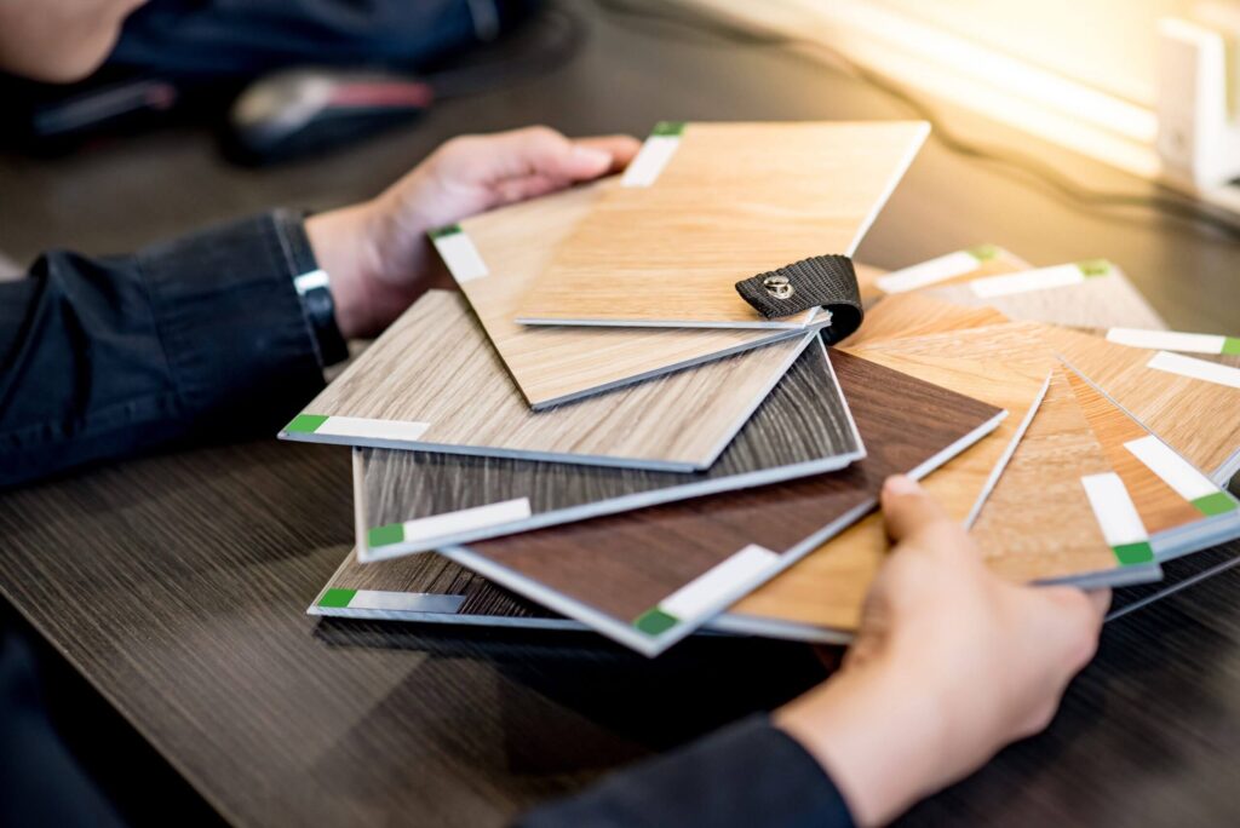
Q1. How distant is the grey wood sample at pixel [497, 417] from the spot at pixel [1016, 460]?
A1. 212 millimeters

Q2. How far away from the viewer does the grey wood sample at pixel [497, 417] sit?
A2. 742 millimeters

Q3. What depth would a depth sensor at the camera report for the spot at pixel [926, 171]?
A3. 1011 millimeters

Q4. how about the spot at pixel [1016, 460], is it farther than 370 millimeters from the camera
Return a boolean.
A4. true

Q5. How far does the spot at pixel [1019, 538] lie from the point of view of this shot?
A5. 689 millimeters

